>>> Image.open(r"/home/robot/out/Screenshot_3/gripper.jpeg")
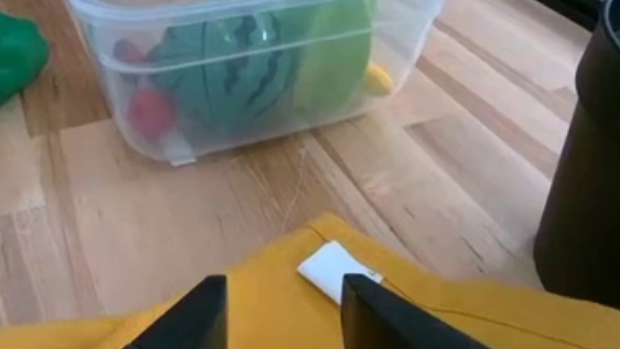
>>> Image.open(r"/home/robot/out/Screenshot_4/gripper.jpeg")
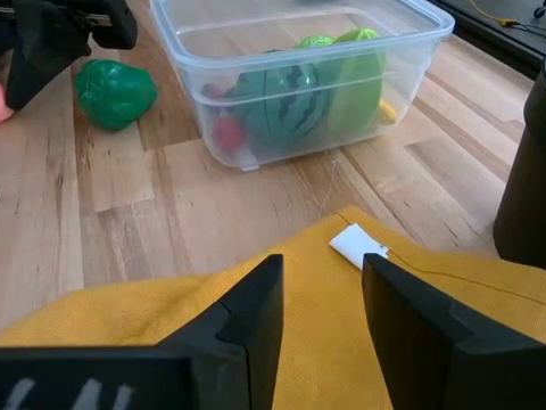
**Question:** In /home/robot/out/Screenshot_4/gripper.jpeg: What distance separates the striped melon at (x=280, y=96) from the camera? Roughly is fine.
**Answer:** Roughly 215 millimeters.

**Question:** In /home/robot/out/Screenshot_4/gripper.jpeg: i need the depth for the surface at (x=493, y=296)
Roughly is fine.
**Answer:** Roughly 153 millimeters.

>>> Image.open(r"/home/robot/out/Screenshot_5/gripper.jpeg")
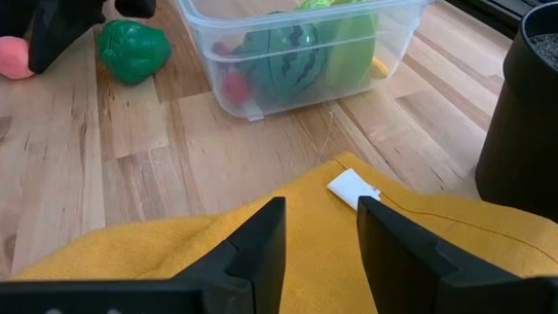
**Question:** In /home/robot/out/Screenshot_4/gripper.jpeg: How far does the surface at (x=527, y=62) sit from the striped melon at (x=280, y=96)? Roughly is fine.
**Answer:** Roughly 299 millimeters.

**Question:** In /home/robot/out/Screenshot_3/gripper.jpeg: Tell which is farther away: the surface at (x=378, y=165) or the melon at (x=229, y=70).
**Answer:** The surface at (x=378, y=165).

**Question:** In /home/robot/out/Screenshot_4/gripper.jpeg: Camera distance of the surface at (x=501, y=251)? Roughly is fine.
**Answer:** Roughly 206 millimeters.

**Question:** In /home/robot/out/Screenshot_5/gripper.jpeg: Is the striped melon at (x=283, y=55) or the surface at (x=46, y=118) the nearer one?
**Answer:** The striped melon at (x=283, y=55).

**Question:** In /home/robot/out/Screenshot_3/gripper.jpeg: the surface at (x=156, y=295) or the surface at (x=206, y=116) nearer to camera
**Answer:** The surface at (x=156, y=295).

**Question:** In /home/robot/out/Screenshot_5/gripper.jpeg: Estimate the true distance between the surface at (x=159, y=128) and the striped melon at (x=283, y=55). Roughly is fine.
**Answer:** Roughly 103 millimeters.

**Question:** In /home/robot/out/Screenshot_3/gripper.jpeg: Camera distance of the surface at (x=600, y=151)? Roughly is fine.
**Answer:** Roughly 177 millimeters.

